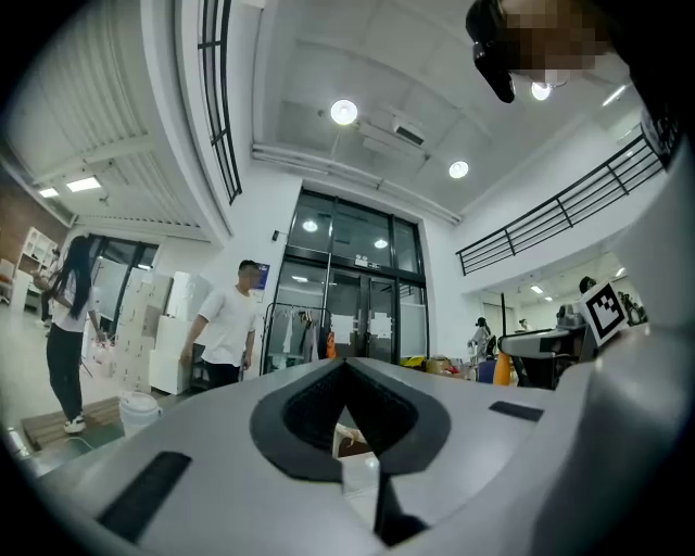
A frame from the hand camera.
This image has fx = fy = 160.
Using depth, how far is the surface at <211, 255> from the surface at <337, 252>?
2.46 meters
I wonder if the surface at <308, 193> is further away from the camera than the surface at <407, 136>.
Yes
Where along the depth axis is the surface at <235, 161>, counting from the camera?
2.21 meters
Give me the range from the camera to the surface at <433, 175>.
3.98 meters
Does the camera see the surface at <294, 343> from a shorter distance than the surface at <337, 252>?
Yes
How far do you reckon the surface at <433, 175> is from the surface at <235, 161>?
4.98 meters
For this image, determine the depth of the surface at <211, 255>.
2.36 meters
